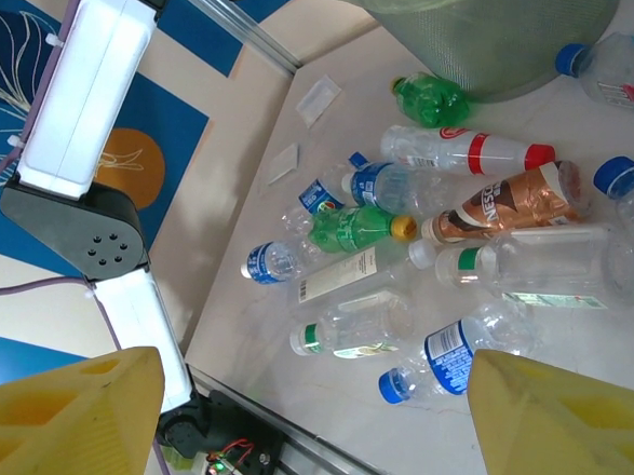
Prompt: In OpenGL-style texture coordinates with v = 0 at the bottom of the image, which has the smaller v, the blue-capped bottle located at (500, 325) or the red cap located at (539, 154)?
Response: The blue-capped bottle

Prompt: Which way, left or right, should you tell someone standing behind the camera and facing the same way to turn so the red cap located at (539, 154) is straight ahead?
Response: Right

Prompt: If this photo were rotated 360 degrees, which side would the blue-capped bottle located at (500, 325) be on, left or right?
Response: Right

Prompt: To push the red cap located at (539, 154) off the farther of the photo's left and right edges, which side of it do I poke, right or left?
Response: Right

